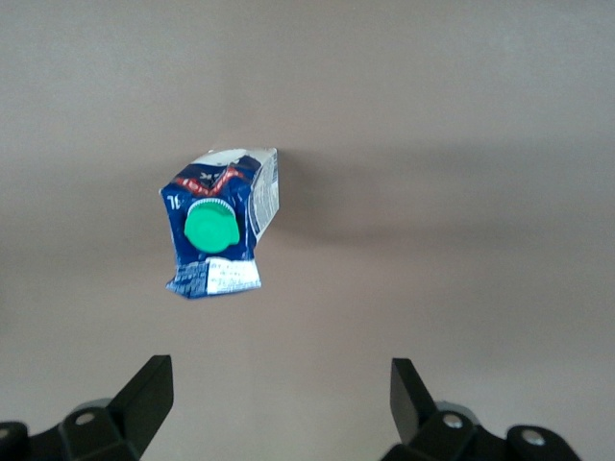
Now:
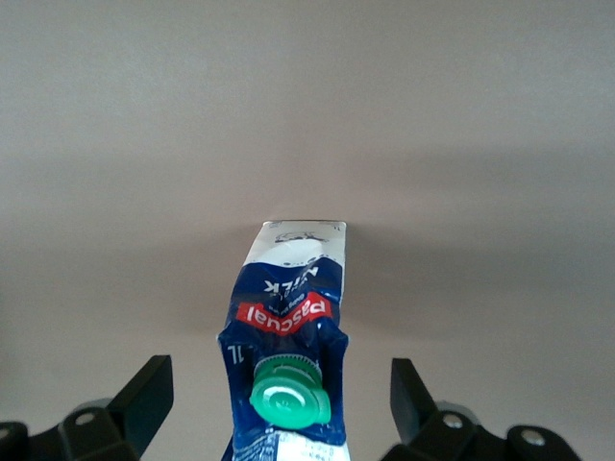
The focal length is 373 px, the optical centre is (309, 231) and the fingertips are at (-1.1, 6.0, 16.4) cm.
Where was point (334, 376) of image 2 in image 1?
[243, 214]
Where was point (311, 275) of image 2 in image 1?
[234, 163]
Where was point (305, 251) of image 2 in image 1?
[233, 155]
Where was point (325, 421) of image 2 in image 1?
[236, 241]
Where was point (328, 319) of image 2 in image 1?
[239, 179]
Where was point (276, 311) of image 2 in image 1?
[206, 186]
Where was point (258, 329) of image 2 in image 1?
[191, 191]
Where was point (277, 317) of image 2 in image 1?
[207, 188]
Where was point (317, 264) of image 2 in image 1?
[240, 159]
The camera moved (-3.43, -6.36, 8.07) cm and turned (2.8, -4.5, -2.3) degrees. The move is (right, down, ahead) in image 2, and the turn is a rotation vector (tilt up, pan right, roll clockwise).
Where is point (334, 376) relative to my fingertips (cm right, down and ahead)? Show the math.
Same point in image 1: (243, 214)
Lens distortion: small
With the camera's turn undone = (243, 214) rotated by (-2.8, 4.5, 2.3) degrees = (273, 230)
Parallax in y = 230 - 376 = -146 px
Pixels from centre = 230 - 231 = -1 px
Depth = (focal length × move down - pixels from centre × move ahead) / parallax = (373 × (-6.36) - (-1) × 8.07) / (-146) = (-2372.28 - (-8.07)) / (-146) = -2364.21 / (-146) = 16.2 cm
Right of the camera = (x - centre x) × depth / focal length = (334 - 309) × 16.2 / 373 = 1.1 cm
Down from the camera = (y - centre y) × depth / focal length = (376 - 231) × 16.2 / 373 = 6.3 cm
From the fingertips = (right, down, depth) - fingertips = (1.1, 6.3, 16.2) - (-1.1, 6.0, 16.4) = (2.2, 0.3, -0.2) cm
Between the fingers? maybe
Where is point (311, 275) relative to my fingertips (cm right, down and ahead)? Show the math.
Same point in image 1: (234, 163)
Lens distortion: small
With the camera's turn undone = (234, 163) rotated by (-2.8, 4.5, 2.3) degrees = (267, 180)
Parallax in y = 180 - 275 = -95 px
Pixels from centre = 180 - 231 = -51 px
Depth = (focal length × move down - pixels from centre × move ahead) / parallax = (373 × (-6.36) - (-51) × 8.07) / (-95) = (-2372.28 - (-411.57)) / (-95) = -1960.71 / (-95) = 20.6 cm
Right of the camera = (x - centre x) × depth / focal length = (311 - 309) × 20.6 / 373 = 0.1 cm
Down from the camera = (y - centre y) × depth / focal length = (275 - 231) × 20.6 / 373 = 2.4 cm
From the fingertips = (right, down, depth) - fingertips = (0.1, 2.4, 20.6) - (-1.1, 6.0, 16.4) = (1.2, -3.6, 4.2) cm
Between the fingers? no
